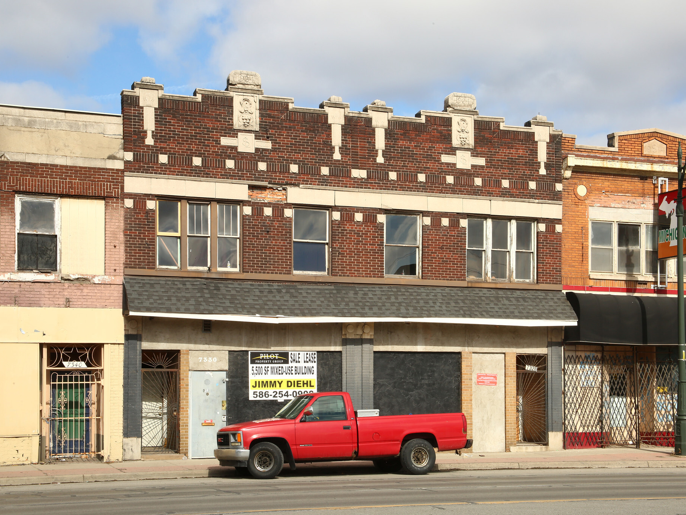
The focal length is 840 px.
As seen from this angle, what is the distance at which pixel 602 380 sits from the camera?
23584 mm

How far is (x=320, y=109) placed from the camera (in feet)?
71.6

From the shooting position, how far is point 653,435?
2390cm

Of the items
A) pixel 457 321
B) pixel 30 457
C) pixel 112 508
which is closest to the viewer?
pixel 112 508

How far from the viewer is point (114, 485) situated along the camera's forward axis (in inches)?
612

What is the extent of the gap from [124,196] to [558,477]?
11.6 m

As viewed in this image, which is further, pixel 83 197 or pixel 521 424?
pixel 521 424

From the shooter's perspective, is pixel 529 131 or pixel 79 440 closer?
pixel 79 440

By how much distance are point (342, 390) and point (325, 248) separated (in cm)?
365

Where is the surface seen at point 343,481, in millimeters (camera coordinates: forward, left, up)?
(16016, -18, -4279)

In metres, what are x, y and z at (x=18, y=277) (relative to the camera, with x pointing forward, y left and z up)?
(18.62, 7.20, -0.44)

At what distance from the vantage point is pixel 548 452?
2244 cm

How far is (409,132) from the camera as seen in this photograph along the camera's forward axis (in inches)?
884

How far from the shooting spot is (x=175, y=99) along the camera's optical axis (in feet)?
66.5

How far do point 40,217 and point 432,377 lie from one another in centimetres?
1050

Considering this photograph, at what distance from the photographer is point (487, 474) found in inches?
704

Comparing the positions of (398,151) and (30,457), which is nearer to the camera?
(30,457)

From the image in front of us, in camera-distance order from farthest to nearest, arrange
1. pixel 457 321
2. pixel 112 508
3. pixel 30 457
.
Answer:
pixel 457 321 → pixel 30 457 → pixel 112 508

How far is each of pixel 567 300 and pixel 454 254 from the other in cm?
348

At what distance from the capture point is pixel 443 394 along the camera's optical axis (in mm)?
22032

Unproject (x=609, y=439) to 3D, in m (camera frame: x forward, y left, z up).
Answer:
(23.49, -7.49, -5.12)

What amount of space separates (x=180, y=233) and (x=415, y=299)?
20.4ft

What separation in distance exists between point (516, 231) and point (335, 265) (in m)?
5.43
